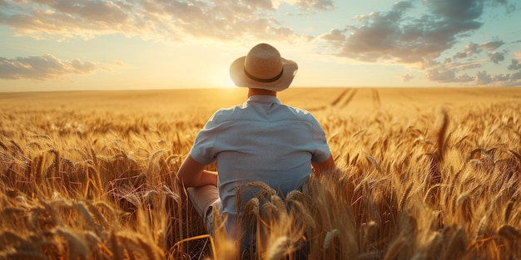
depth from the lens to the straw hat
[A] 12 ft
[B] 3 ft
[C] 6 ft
[C] 6 ft
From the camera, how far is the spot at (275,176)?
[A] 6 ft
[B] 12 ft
[A] 6 ft
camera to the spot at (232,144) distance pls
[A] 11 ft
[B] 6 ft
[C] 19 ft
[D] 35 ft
[B] 6 ft
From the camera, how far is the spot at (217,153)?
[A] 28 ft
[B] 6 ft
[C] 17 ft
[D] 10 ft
[B] 6 ft
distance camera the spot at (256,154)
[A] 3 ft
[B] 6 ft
[B] 6 ft
